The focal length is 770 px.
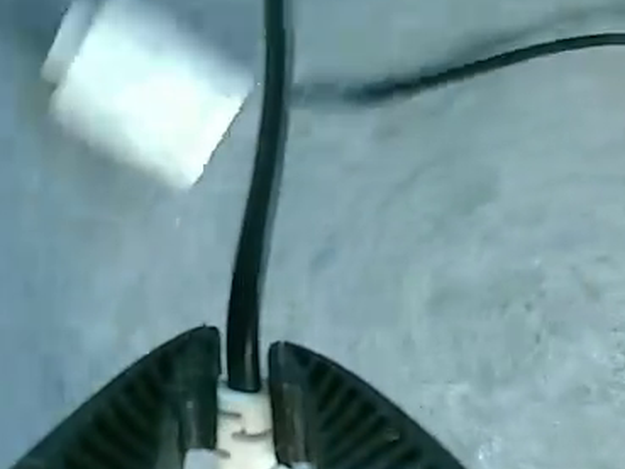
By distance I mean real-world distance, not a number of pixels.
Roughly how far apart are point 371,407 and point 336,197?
0.579 feet

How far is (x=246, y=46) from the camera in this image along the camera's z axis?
270 millimetres

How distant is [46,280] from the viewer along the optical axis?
0.264 metres

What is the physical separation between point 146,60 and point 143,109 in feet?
0.055

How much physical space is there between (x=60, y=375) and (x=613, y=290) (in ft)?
0.715

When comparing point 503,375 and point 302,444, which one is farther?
point 503,375

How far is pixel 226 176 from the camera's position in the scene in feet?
0.899

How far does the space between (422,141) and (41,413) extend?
17.0cm

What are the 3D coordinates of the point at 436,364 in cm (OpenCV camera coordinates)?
(4.8, 5.1, 30.3)

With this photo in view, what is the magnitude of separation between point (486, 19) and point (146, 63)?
129 millimetres

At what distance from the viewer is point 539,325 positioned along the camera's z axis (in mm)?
312

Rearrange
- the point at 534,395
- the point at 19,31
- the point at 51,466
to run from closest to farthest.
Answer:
the point at 51,466
the point at 19,31
the point at 534,395

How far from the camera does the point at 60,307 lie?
26.6cm

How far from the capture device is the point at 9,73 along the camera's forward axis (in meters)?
0.253

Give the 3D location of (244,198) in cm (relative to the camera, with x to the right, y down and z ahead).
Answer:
(-2.4, -1.3, 27.6)

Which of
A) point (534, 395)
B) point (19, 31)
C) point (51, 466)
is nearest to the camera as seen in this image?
point (51, 466)

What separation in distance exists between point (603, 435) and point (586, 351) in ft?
0.121

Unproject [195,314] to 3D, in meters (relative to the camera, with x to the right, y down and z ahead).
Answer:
(-0.042, 0.029, 0.278)

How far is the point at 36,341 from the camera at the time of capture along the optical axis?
0.871ft

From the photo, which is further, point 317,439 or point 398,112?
point 398,112

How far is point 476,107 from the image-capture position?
0.967 ft

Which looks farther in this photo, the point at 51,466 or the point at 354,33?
the point at 354,33

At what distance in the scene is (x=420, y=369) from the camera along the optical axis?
30.1 cm
